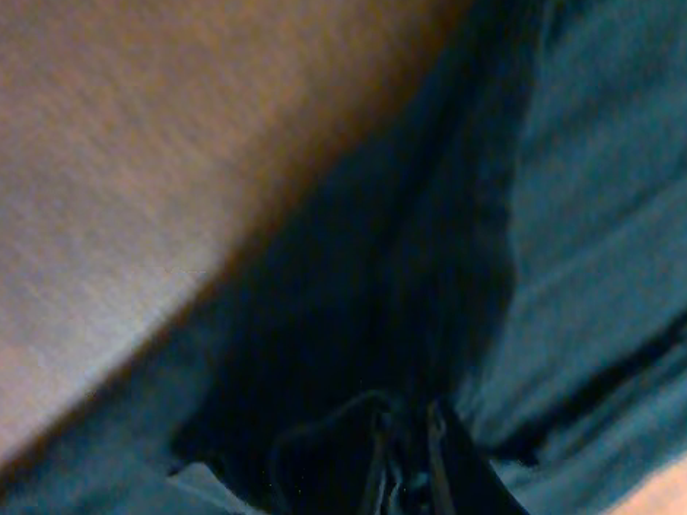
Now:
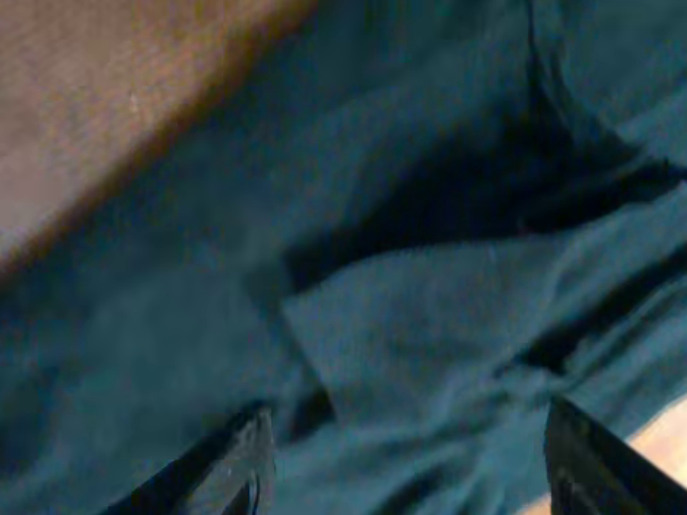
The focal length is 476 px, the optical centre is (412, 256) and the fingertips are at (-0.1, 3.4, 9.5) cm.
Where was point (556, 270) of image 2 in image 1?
[513, 387]
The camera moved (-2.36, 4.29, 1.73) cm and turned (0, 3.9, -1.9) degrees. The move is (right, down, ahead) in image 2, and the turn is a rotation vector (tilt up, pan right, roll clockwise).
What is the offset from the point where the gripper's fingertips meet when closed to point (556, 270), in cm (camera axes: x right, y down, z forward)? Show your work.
Same point in image 1: (513, 387)
Lens distortion: small
Corrected for the turn = (513, 387) rotated by (0, -3.9, 1.9) degrees = (475, 388)
Shift in y = 388 - 270 = 118 px
Pixels from centre = 388 - 256 = 132 px
Depth = (focal length × move down - pixels from centre × move ahead) / shift = (476 × 4.29 - 132 × 1.73) / 118 = (2042.04 - 228.36) / 118 = 1813.68 / 118 = 15.4 cm
Right of the camera = (x - centre x) × depth / focal length = (556 - 412) × 15.4 / 476 = 4.7 cm
Down from the camera = (y - centre y) × depth / focal length = (270 - 256) × 15.4 / 476 = 0.5 cm
Offset = (right, down, depth) - fingertips = (4.7, 0.5, 15.4) - (-0.1, 3.4, 9.5) = (4.8, -2.9, 5.9) cm
Would closing now pinch that exact spot? no
